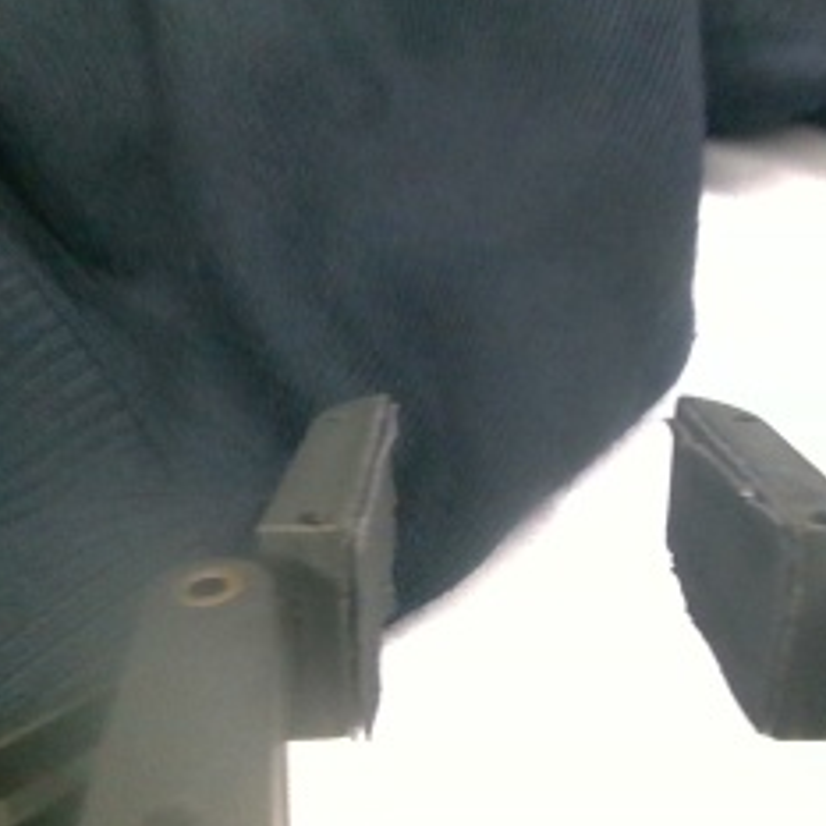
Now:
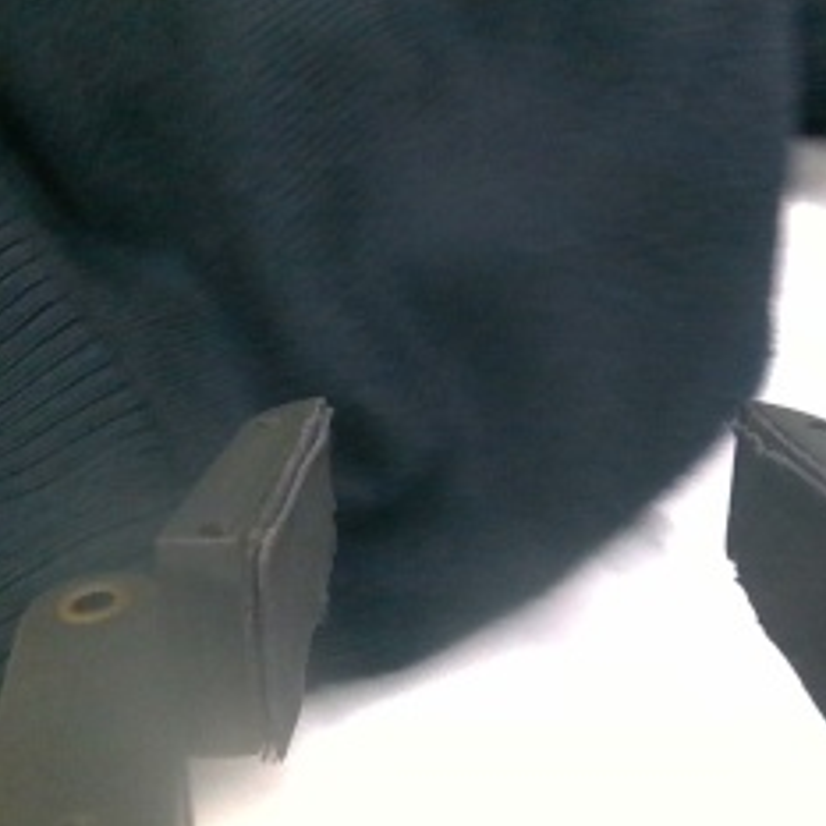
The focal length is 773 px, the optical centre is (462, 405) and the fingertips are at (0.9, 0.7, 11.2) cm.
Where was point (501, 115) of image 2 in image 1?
[449, 124]
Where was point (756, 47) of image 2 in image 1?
[669, 55]
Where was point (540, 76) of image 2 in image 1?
[483, 89]
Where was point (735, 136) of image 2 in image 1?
[657, 137]
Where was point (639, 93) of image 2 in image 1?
[570, 103]
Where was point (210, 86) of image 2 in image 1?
[186, 114]
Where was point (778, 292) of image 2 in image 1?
[694, 275]
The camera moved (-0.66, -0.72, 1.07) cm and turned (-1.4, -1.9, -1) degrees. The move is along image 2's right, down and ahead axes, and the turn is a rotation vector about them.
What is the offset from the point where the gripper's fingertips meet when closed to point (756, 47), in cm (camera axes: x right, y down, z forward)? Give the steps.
Same point in image 1: (669, 55)
Lens distortion: small
Without the rotation = (669, 55) rotated by (1.4, 1.9, 1) degrees = (706, 32)
Disparity in x = 706 − 756 = -50 px
Pixels from centre = 706 − 462 = 244 px
Depth = (focal length × move right − pixels from centre × move ahead) ÷ disparity = (773 × (-0.66) − 244 × 1.07) ÷ (-50) = (-510.18 − 261.08) ÷ (-50) = -771.26 ÷ (-50) = 15.4 cm
Right of the camera = (x − centre x) × depth ÷ focal length = (756 − 462) × 15.4 ÷ 773 = 5.9 cm
Down from the camera = (y − centre y) × depth ÷ focal length = (47 − 405) × 15.4 ÷ 773 = -7.1 cm
Offset = (right, down, depth) − fingertips = (5.9, -7.1, 15.4) − (0.9, 0.7, 11.2) = (5.0, -7.8, 4.2) cm
Between the fingers? no
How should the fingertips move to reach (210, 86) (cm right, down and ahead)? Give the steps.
Same point in image 1: (186, 114)
Lens distortion: too large to triangulate
Depth ≈ 14.7 cm
Right of the camera = (x − centre x) × depth ÷ focal length = (210 − 462) × 14.7 ÷ 773 = -4.8 cm
Down from the camera = (y − centre y) × depth ÷ focal length = (86 − 405) × 14.7 ÷ 773 = -6.1 cm
Offset = (right, down, depth) − fingertips = (-4.8, -6.1, 14.7) − (0.9, 0.7, 11.2) = (-5.7, -6.8, 3.5) cm
Between the fingers? no
